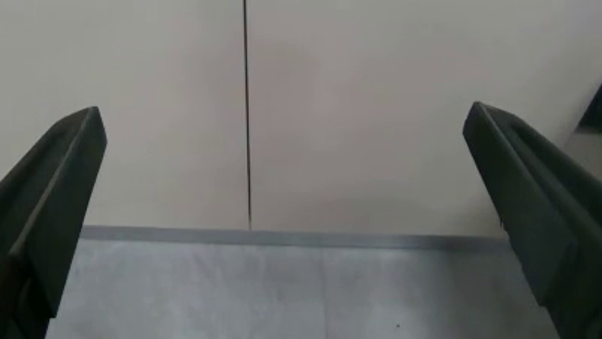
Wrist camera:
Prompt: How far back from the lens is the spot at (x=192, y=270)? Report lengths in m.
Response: Depth: 0.860 m.

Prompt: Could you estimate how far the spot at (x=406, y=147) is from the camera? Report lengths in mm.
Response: 668 mm.

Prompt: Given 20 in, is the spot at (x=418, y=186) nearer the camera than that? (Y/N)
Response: N

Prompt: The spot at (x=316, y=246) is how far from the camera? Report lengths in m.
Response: 0.908 m.

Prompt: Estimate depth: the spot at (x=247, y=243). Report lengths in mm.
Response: It's 899 mm away.

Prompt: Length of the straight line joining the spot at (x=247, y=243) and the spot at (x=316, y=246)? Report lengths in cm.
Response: They're about 12.6 cm apart.

